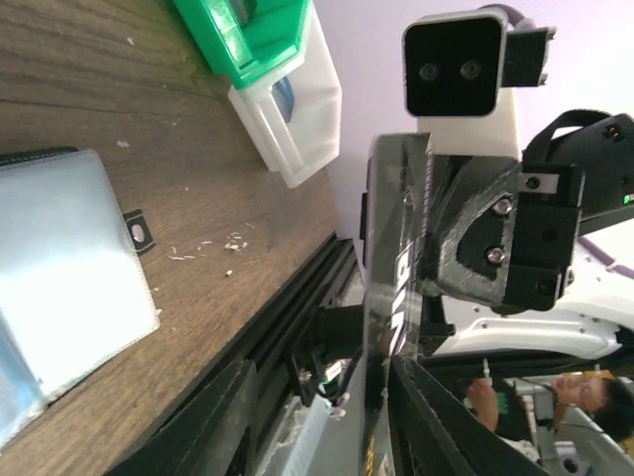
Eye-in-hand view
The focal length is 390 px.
Find the distance between pixel (164, 50) and the camera.
=> 293 mm
Find the distance between pixel (490, 304) and the camera.
=> 164 mm
Find the distance between pixel (354, 222) and the camera.
=> 749 mm
Find the distance between pixel (55, 109) and the camera.
=> 195 mm
Find the distance between pixel (381, 280) and the camera.
=> 91 mm
Find the distance between pixel (306, 265) and the camera.
=> 511 mm
What's the camera depth reading for pixel (246, 422)?
=> 63 mm
Can you measure pixel (55, 109) to pixel (381, 280)?
=> 197 mm
